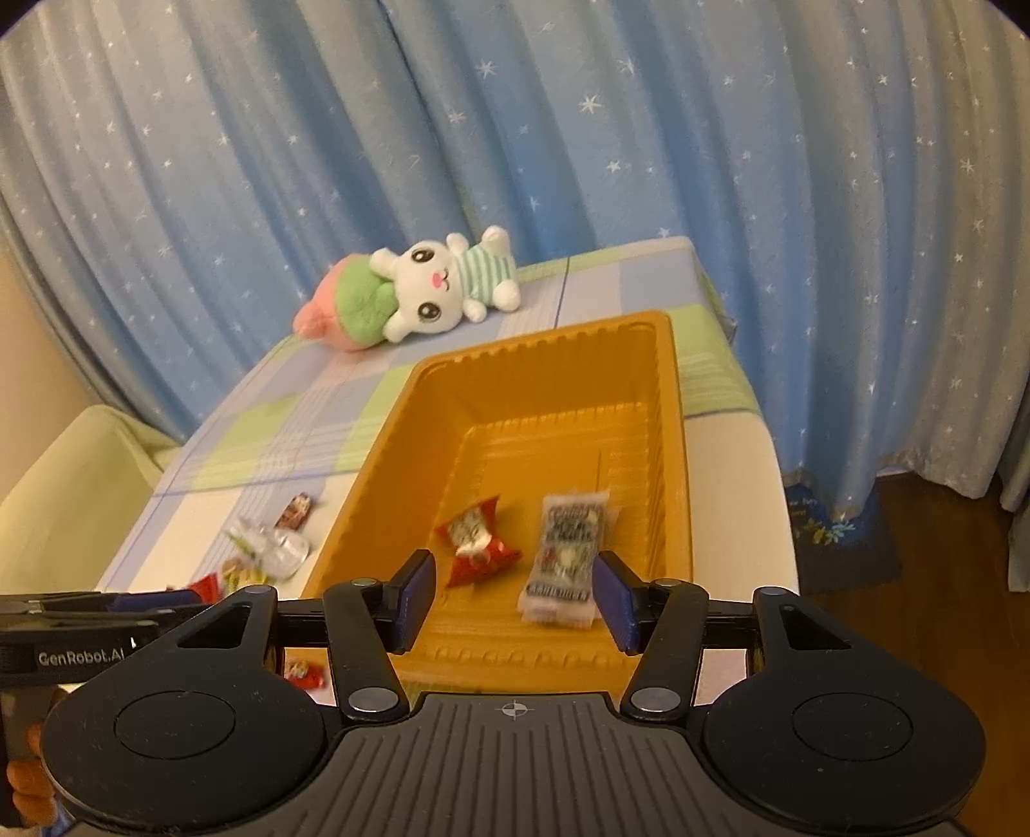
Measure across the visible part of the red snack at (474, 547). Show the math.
True size ≈ 4.4 cm
Endpoints: (461, 513), (486, 577)
Size in the image = √((486 - 461)² + (577 - 513)²) = 69 px
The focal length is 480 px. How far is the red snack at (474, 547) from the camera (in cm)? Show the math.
Depth = focal length · true size / size in the image = 480 · 4.4 / 69 = 30.6 cm
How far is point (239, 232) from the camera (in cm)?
80.3
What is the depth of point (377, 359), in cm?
63.2
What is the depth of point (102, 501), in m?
1.05
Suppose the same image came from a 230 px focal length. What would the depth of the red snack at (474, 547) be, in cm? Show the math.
Depth = focal length · true size / size in the image = 230 · 4.4 / 69 = 14.7 cm
